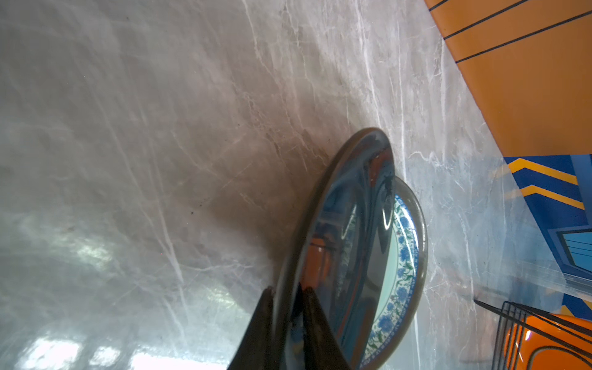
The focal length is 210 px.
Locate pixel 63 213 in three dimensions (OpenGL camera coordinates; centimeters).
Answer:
(-9.7, -1.3, -8.9)

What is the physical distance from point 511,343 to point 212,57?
0.585m

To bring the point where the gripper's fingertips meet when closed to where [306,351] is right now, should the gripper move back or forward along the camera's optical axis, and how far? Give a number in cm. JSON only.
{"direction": "back", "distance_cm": 2.4}

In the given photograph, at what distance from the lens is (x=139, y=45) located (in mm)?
98

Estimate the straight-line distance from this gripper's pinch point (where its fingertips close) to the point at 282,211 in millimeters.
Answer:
55

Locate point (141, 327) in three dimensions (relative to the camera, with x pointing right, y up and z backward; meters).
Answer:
(-0.074, -0.069, -0.105)

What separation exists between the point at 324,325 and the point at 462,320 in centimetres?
32.7

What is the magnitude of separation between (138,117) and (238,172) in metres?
0.054

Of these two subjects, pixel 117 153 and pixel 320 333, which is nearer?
pixel 320 333

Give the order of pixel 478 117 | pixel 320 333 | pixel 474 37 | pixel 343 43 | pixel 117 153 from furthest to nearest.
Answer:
pixel 478 117 > pixel 474 37 > pixel 343 43 > pixel 117 153 > pixel 320 333

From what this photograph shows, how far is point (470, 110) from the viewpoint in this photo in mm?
253

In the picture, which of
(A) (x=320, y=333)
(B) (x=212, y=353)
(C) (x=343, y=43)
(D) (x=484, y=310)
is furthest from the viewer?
(D) (x=484, y=310)

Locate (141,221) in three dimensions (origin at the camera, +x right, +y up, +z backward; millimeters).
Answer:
(-72, -18, -102)

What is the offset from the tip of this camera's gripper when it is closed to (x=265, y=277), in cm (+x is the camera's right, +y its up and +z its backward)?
(-1.4, -0.8, -4.1)

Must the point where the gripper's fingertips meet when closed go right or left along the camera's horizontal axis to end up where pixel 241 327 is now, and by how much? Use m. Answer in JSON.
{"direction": "left", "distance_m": 0.029}

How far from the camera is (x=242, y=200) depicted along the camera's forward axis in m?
0.125

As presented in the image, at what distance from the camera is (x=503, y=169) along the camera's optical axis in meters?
0.313

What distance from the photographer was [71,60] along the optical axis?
0.286 ft

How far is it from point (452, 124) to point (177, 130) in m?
0.278

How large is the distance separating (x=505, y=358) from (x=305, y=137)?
1.683 ft

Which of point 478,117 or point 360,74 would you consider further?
point 478,117

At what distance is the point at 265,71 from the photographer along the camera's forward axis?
0.127 meters

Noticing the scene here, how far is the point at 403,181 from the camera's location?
0.198 meters

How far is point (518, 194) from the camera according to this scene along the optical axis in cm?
35.0

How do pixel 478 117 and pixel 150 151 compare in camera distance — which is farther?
pixel 478 117

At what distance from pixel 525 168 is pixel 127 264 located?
0.540 metres

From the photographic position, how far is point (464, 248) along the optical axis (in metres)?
0.267
